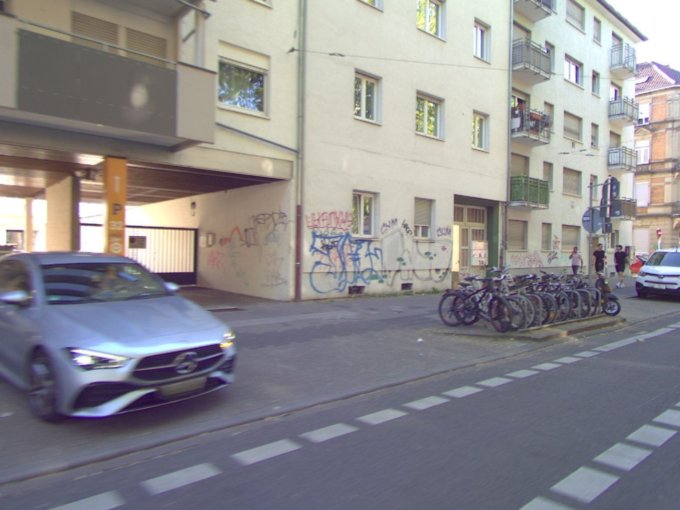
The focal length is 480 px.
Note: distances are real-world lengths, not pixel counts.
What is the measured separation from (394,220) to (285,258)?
4.08 metres

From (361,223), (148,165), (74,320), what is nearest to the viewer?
(74,320)

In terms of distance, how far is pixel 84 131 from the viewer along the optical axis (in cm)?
928

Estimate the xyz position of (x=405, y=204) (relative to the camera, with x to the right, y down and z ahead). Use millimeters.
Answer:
(2112, -1566, 15439)

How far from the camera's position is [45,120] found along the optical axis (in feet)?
27.9

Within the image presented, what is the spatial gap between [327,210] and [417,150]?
14.2ft

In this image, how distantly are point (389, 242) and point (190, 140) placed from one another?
7178mm

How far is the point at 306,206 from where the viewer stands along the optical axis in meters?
12.8

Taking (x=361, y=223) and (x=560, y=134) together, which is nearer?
(x=361, y=223)

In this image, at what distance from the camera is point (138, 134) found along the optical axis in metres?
9.46

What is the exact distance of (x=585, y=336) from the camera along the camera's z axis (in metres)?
9.46

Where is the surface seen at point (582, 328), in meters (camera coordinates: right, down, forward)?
(5.01, 1.45, 9.98)

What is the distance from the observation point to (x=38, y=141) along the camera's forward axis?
883 cm

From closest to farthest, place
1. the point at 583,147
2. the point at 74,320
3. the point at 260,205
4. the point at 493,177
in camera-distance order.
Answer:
1. the point at 74,320
2. the point at 260,205
3. the point at 493,177
4. the point at 583,147

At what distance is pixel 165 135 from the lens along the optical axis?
957 cm

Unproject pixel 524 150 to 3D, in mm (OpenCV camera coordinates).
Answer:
(7949, -4334, 20698)

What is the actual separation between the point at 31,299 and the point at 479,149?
53.5ft

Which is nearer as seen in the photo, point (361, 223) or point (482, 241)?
point (361, 223)

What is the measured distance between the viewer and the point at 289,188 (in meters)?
12.7

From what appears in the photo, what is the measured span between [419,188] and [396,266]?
2.68 meters

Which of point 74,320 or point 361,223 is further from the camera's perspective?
point 361,223

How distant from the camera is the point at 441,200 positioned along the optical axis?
1665 cm

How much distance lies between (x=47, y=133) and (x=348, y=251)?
25.9ft
